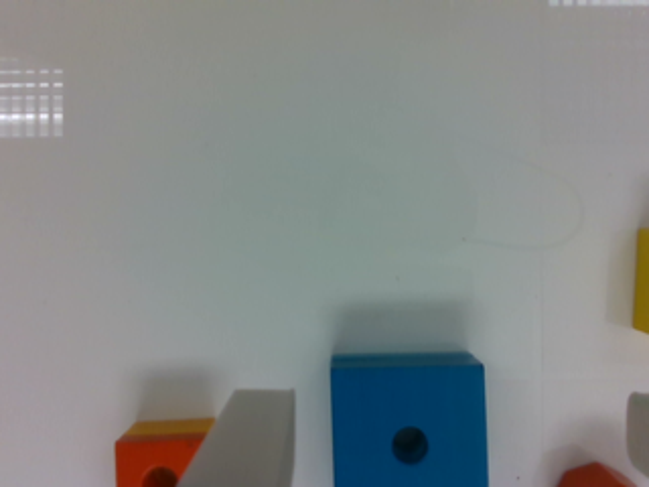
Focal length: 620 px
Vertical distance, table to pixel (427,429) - 0.029 m
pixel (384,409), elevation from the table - 0.029 m
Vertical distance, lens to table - 0.303 m
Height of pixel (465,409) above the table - 0.030 m
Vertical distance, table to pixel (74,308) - 0.000 m
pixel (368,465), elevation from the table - 0.029 m
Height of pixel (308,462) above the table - 0.000 m
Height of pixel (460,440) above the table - 0.030 m
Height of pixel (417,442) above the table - 0.017 m
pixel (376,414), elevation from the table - 0.029 m
